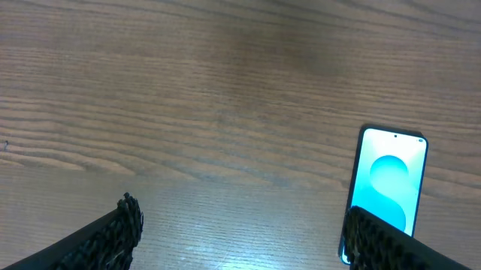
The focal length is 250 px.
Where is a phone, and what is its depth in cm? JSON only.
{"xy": [391, 152], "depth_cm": 27.5}
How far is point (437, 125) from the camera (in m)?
0.282
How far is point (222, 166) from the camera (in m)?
0.284
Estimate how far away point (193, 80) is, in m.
0.288
